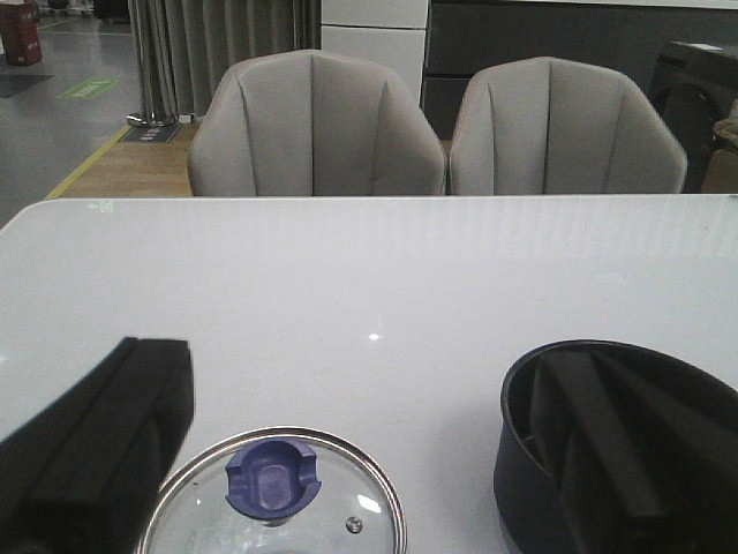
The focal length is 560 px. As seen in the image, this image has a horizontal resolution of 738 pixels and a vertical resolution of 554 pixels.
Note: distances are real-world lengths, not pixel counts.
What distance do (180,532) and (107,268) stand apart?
1.291ft

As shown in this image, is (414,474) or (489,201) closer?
(414,474)

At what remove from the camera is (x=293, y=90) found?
1.120 m

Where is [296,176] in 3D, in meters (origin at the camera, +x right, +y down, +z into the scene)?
(-0.149, -0.153, 1.152)

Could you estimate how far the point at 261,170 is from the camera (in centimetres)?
111.3

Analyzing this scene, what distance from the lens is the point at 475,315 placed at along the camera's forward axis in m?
0.617

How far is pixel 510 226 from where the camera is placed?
828 mm

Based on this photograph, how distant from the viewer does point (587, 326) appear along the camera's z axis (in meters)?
0.609

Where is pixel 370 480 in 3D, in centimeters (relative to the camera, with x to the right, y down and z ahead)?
(0.1, 16.7, 41.4)

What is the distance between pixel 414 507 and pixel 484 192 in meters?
0.846

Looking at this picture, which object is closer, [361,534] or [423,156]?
[361,534]

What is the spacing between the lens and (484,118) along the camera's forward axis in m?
1.146

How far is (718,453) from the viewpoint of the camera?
0.071 m

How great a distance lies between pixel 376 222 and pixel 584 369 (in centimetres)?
73.5

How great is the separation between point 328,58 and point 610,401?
1151 millimetres

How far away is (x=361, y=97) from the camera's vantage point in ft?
3.693

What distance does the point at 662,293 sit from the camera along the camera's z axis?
0.673 m

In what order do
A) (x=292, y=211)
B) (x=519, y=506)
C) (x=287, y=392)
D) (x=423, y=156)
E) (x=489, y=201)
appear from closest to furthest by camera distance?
(x=519, y=506), (x=287, y=392), (x=292, y=211), (x=489, y=201), (x=423, y=156)

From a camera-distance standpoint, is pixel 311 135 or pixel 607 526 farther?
pixel 311 135

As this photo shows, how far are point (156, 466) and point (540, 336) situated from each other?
1.799 ft

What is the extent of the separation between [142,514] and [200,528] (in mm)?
343

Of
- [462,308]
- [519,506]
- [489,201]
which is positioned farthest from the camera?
[489,201]

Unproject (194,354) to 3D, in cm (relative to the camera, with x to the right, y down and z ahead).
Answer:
(-16.8, 9.9, 54.1)
